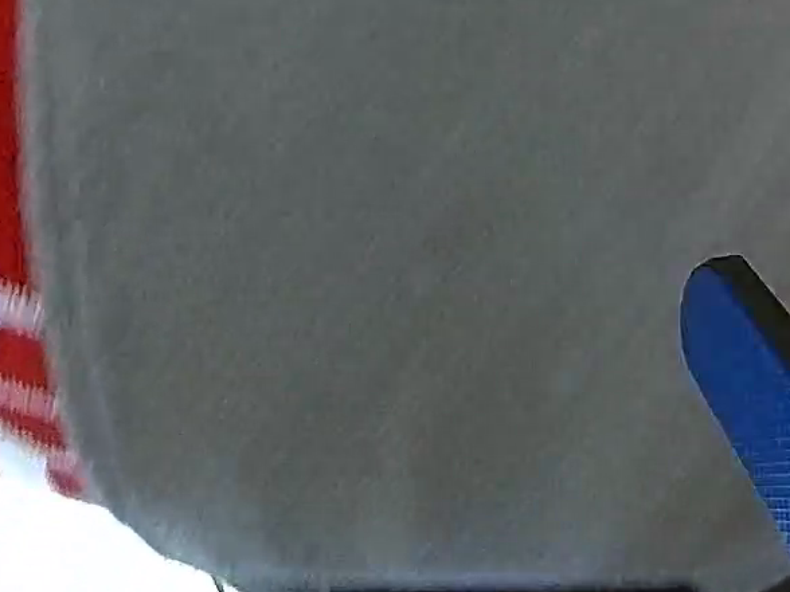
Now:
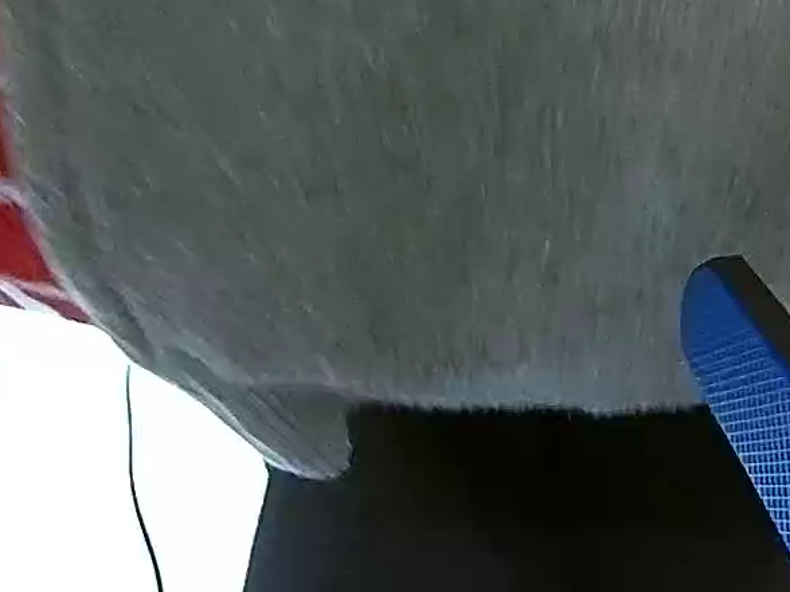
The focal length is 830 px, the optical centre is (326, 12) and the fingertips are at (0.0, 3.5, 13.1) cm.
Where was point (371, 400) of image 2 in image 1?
[349, 585]
